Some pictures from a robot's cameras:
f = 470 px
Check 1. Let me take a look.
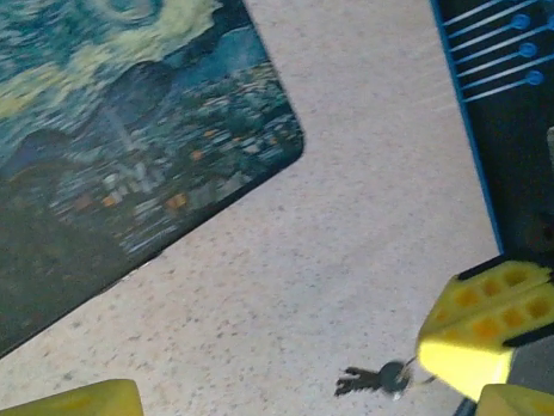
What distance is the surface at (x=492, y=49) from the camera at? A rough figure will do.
~63 cm
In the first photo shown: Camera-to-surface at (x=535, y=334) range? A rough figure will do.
~18 cm
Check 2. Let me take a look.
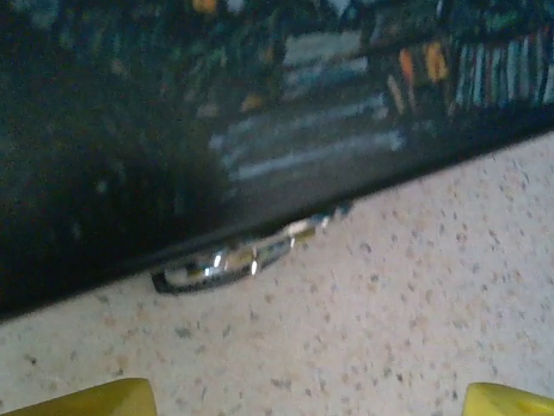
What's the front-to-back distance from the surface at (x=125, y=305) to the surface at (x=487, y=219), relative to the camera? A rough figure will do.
~4 cm
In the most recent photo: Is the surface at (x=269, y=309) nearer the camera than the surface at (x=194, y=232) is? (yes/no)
no
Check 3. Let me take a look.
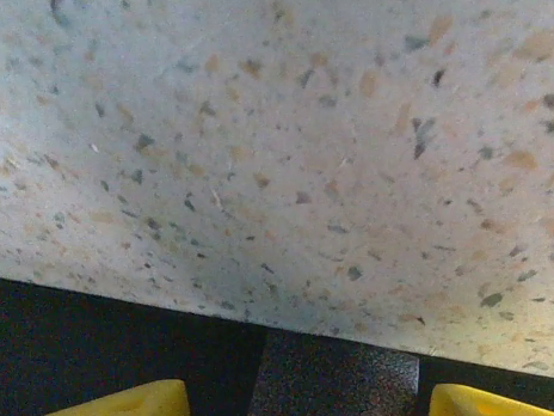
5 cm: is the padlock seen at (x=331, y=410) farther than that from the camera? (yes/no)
yes
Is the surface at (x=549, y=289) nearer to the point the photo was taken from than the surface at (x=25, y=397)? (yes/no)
yes
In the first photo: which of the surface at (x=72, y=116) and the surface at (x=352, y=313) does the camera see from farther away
the surface at (x=352, y=313)
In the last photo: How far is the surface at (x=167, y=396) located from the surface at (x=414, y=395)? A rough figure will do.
~5 cm
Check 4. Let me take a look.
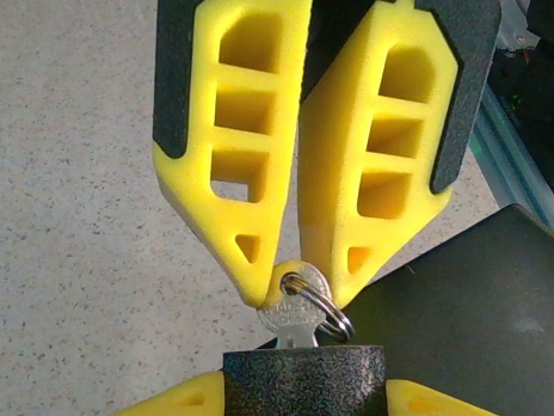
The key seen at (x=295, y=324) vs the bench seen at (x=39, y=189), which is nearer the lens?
the key
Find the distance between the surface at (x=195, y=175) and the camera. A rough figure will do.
~9 cm
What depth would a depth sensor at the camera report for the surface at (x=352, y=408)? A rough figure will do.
~8 cm
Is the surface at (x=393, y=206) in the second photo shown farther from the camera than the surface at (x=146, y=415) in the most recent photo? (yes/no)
yes
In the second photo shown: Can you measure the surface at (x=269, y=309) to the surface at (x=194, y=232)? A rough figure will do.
~9 cm
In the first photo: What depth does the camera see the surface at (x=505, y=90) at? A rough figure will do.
~63 cm
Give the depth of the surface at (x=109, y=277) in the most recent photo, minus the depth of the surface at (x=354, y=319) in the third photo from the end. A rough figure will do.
18 cm
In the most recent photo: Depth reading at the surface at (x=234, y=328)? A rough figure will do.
~31 cm
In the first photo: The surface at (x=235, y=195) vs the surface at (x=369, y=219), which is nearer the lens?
the surface at (x=235, y=195)
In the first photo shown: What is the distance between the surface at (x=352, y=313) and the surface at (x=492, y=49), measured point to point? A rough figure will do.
~45 cm
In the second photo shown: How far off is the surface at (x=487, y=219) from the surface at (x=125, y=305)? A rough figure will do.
~13 cm
